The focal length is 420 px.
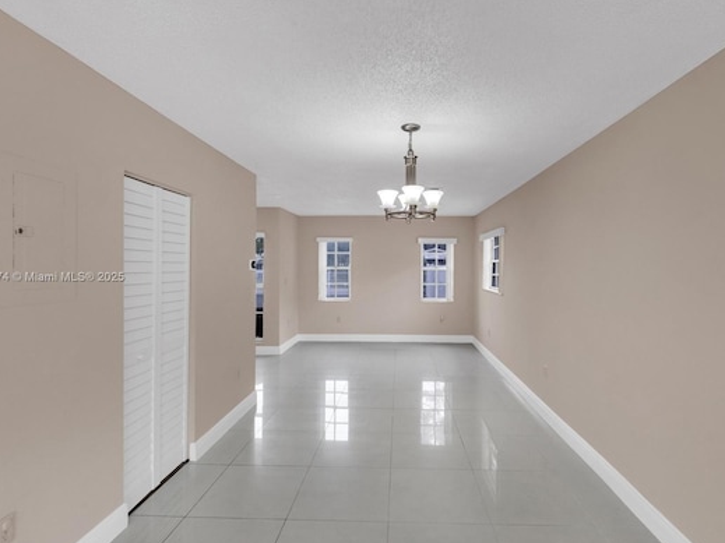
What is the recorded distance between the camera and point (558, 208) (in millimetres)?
3753

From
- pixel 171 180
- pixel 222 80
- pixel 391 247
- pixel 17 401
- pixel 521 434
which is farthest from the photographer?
pixel 391 247

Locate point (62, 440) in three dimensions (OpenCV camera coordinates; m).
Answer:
(-1.36, 0.77, 2.01)

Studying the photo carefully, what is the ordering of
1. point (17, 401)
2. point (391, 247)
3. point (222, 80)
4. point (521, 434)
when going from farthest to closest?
point (391, 247) → point (521, 434) → point (222, 80) → point (17, 401)

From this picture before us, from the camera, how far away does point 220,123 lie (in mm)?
2930

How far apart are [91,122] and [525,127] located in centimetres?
257

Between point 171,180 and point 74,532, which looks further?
point 171,180

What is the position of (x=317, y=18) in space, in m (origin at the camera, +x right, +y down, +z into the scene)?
(-0.17, -0.99, 1.69)

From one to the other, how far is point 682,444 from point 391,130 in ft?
8.34

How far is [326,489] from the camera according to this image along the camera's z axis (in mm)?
2780

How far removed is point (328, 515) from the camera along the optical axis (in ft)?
8.15

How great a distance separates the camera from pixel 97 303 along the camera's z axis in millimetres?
2256

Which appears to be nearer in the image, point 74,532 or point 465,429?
point 74,532

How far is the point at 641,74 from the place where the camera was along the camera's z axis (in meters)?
2.02

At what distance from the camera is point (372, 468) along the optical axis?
3.06 metres

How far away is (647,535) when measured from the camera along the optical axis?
219cm

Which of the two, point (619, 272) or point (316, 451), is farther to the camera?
point (316, 451)

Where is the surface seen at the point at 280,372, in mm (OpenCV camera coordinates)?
(-1129, 1411, 5974)

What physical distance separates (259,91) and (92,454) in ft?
6.79

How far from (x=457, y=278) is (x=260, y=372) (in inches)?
160

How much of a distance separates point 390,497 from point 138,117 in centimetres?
278

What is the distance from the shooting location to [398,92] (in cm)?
235

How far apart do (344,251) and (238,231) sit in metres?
4.39
